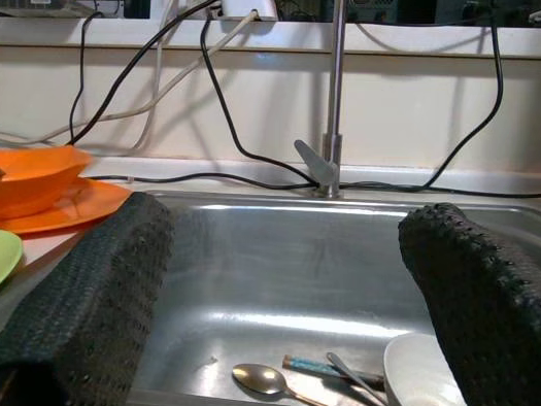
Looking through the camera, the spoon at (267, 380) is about 19 in away.
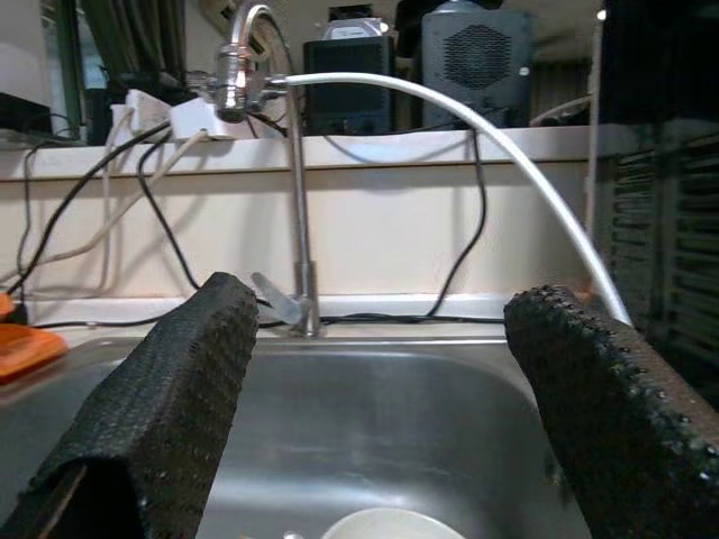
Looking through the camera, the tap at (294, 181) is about 20 in away.
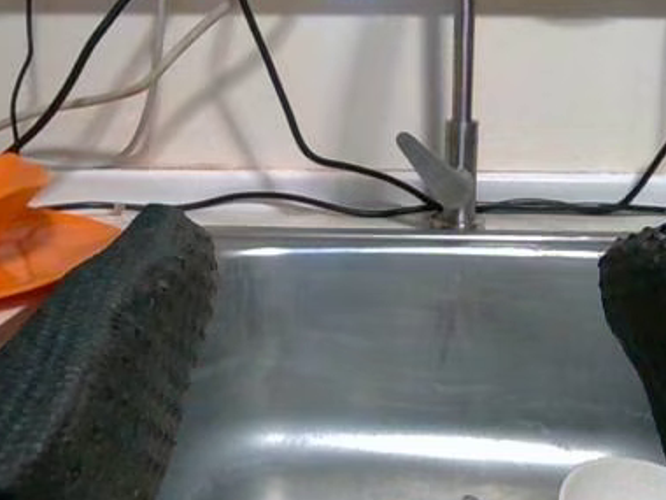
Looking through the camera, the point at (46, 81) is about 24 in away.
